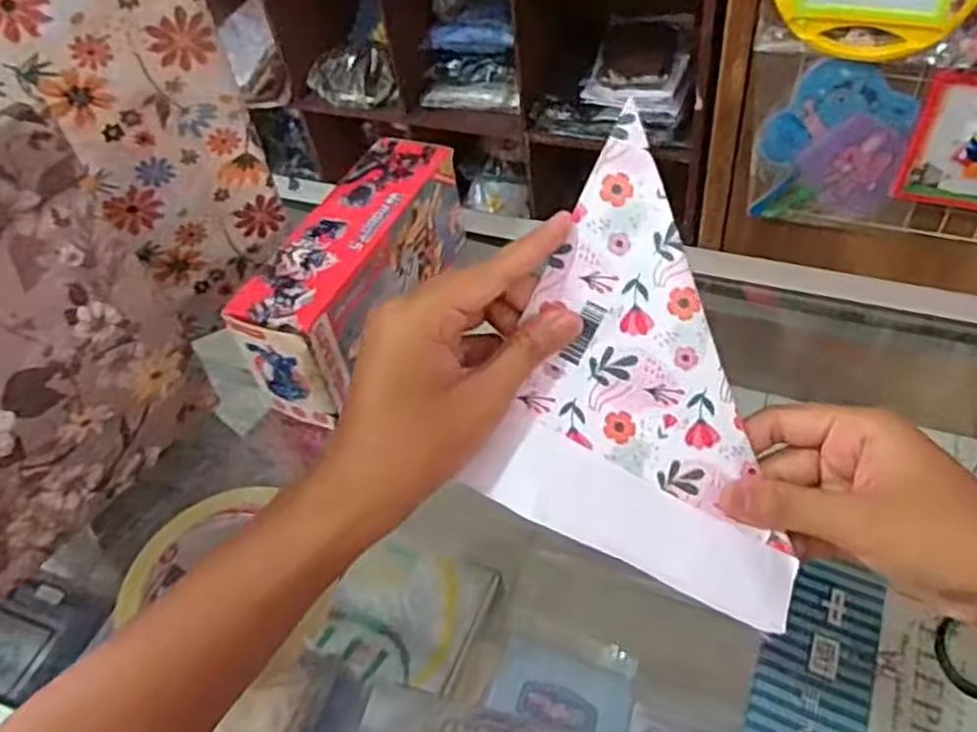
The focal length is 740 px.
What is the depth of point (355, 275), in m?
0.394
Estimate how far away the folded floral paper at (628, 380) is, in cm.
29.9
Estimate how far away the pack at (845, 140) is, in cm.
124.2
